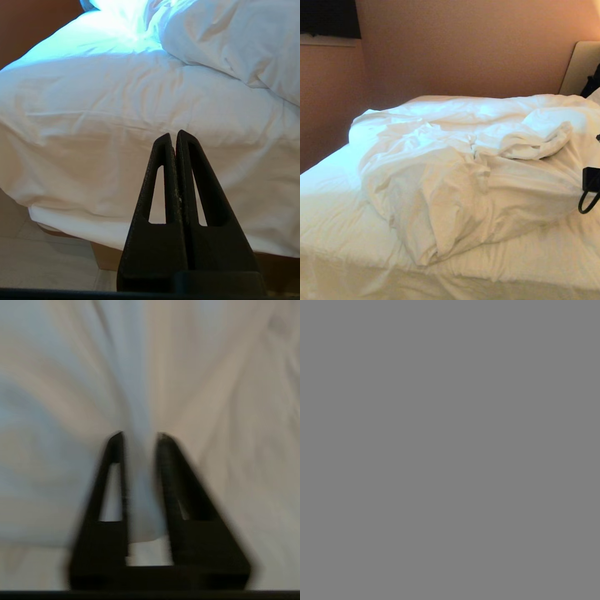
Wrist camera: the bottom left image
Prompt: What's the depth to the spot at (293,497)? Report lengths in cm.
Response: The spot at (293,497) sits about 23.6 cm away.

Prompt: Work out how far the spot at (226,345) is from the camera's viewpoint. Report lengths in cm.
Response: The camera is 24.5 cm from the spot at (226,345).

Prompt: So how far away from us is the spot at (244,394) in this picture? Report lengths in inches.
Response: Approximately 9.9 in.

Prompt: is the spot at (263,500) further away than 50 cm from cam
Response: No.

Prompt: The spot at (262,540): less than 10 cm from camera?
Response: No.

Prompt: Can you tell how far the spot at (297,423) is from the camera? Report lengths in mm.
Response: Around 247 mm.

